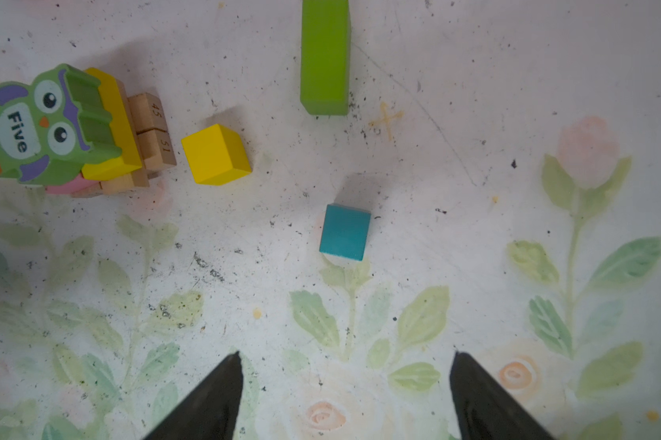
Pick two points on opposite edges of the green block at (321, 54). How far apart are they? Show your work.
Actual size ≈ 3.0 cm
Endpoints: (301, 54), (349, 56)
Apparent size = √((349 − 301)² + (56 − 54)²) = 48 px
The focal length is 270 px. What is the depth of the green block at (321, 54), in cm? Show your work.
Depth = focal length × actual size / apparent size = 270 × 3.0 / 48 = 16.9 cm
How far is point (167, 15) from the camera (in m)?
0.205
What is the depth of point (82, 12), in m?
0.210
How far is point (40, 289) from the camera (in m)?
0.230
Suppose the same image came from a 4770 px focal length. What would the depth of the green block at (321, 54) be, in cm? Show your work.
Depth = focal length × actual size / apparent size = 4770 × 3.0 / 48 = 298.1 cm
